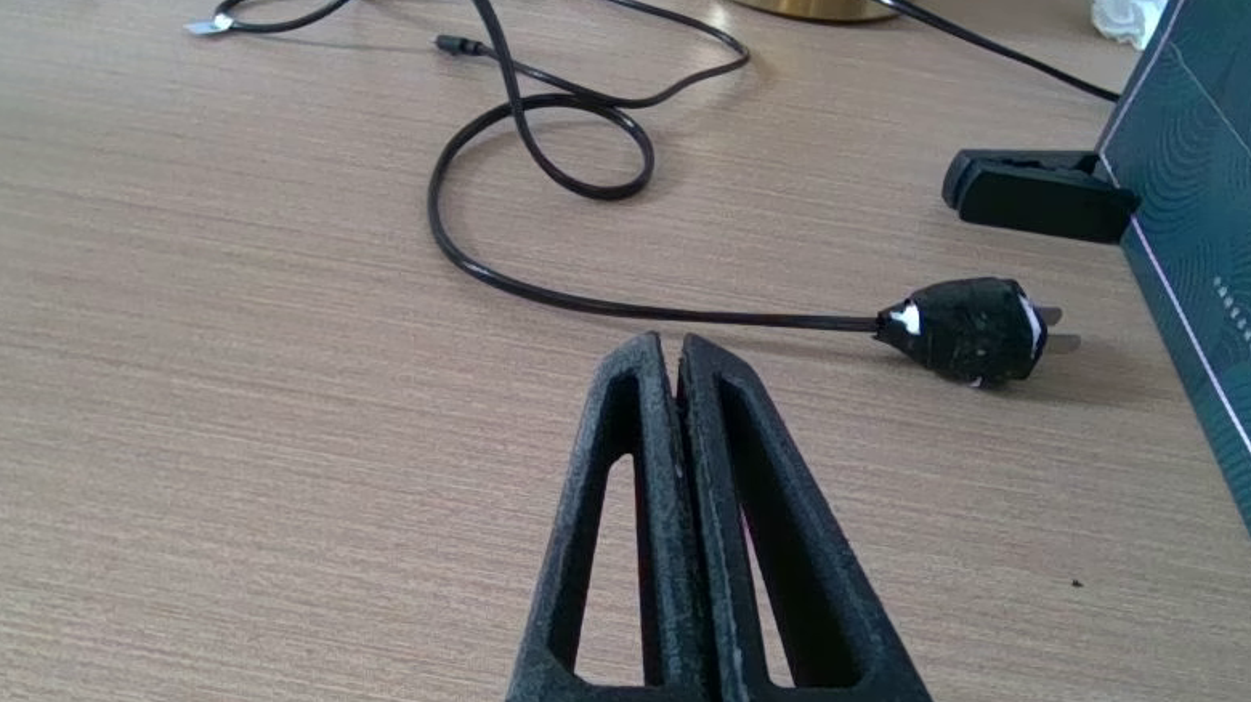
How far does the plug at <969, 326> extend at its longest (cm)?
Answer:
It's 5.2 cm long.
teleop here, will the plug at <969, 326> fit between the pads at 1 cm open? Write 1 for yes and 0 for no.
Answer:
0
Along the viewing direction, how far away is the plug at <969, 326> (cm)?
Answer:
It's about 30.8 cm away.
